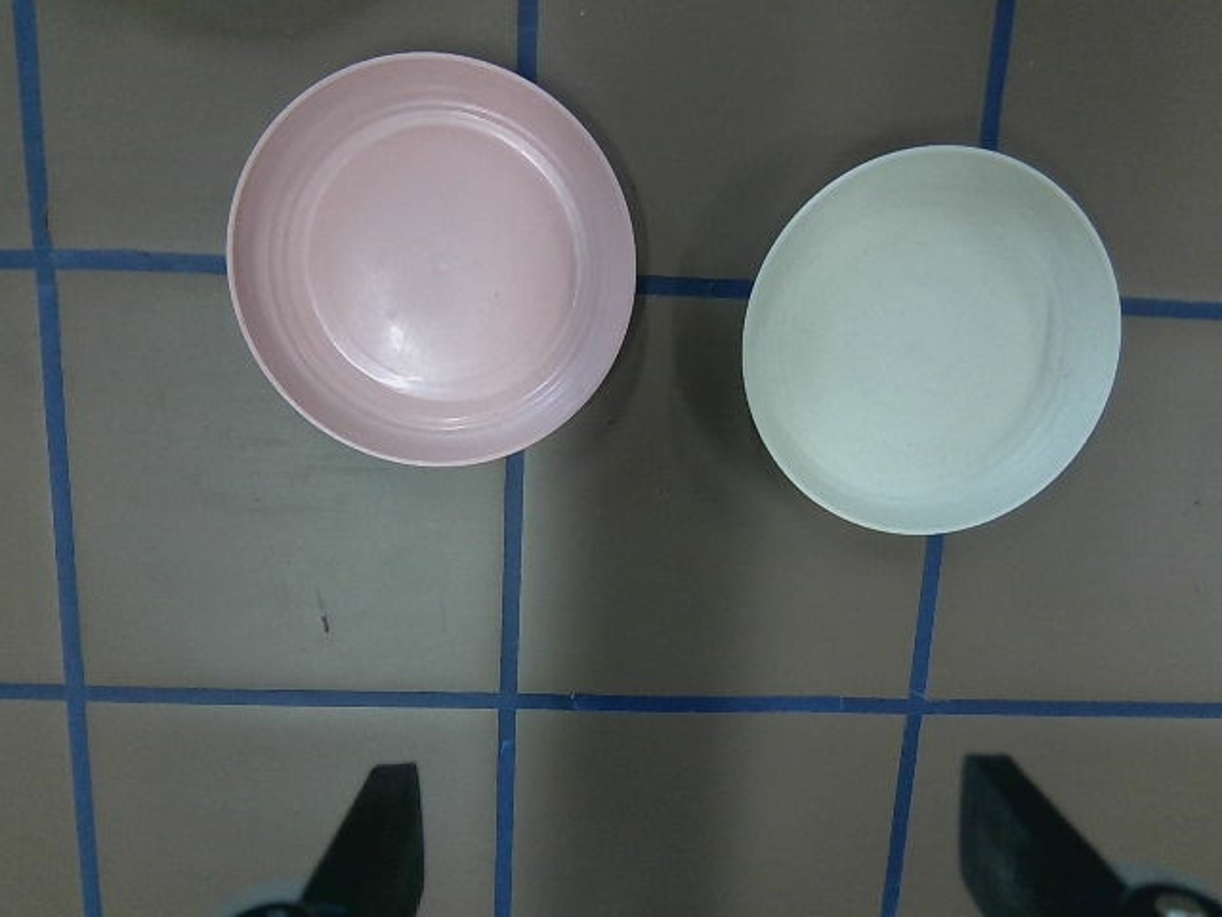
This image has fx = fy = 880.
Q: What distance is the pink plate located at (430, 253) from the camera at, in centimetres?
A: 46.2 centimetres.
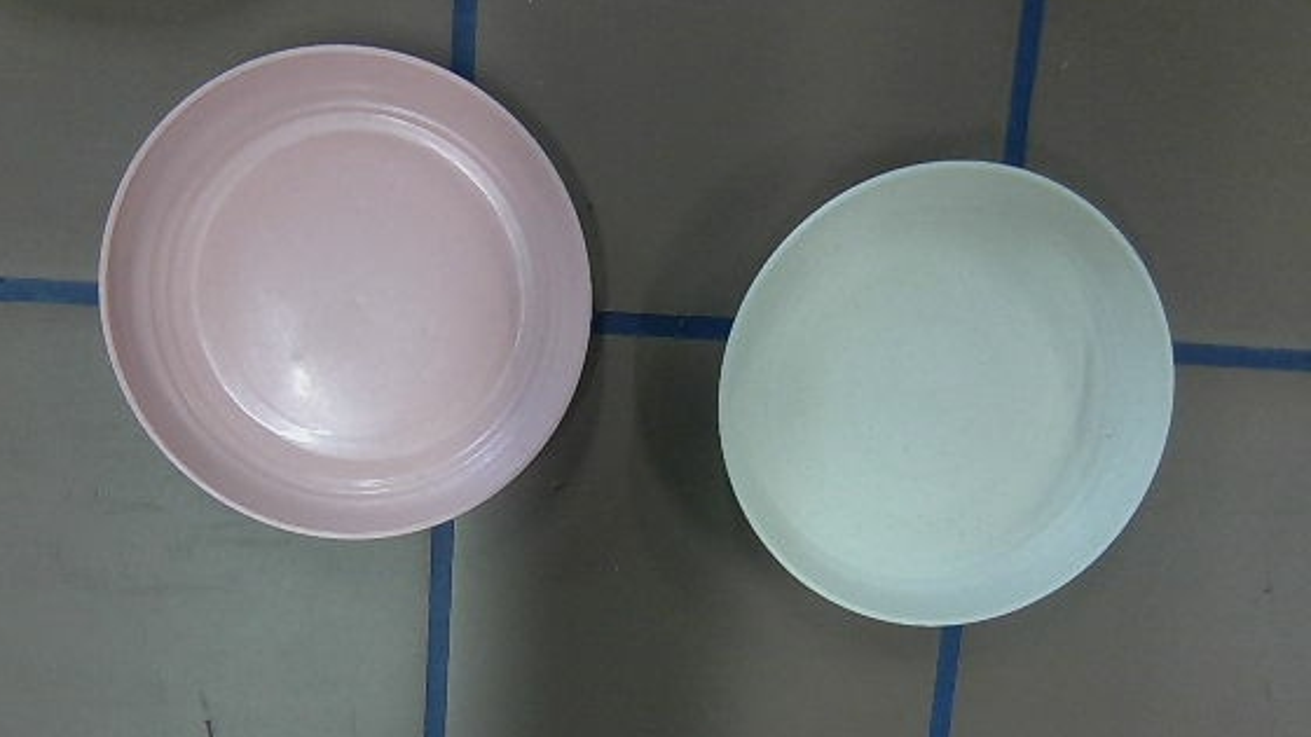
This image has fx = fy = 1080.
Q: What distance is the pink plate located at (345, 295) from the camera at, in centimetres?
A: 47.2 centimetres.
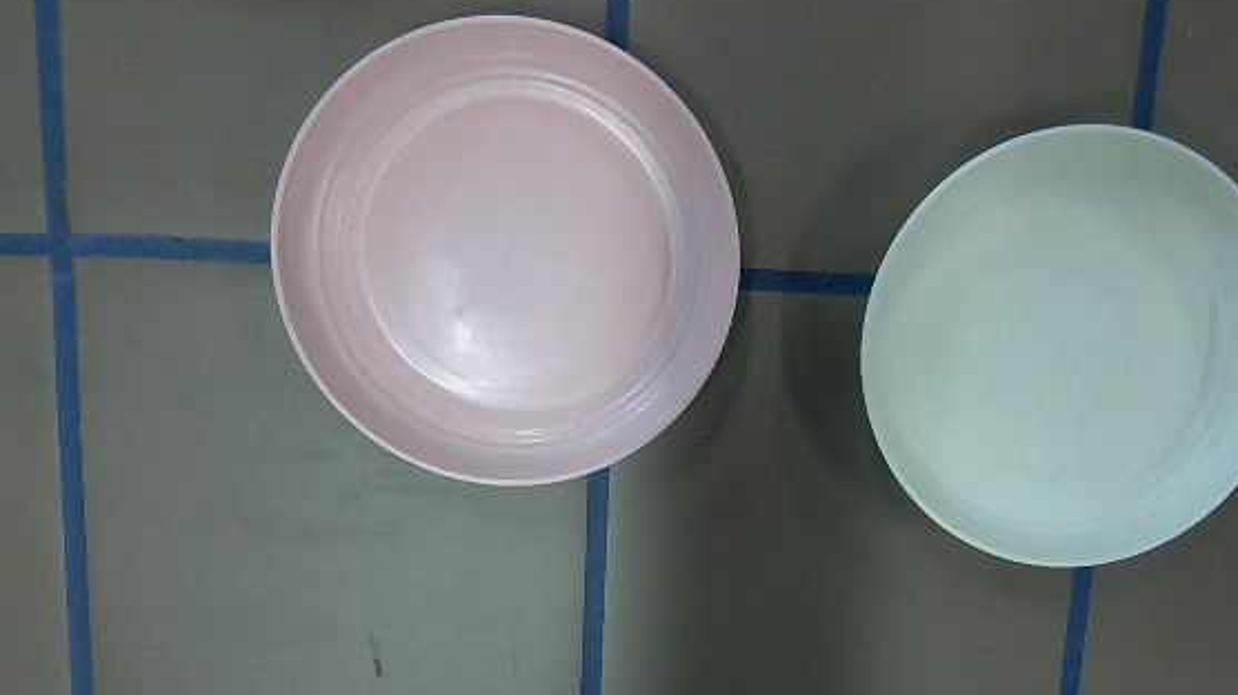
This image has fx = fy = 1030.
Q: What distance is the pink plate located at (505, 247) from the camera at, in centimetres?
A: 47.0 centimetres.
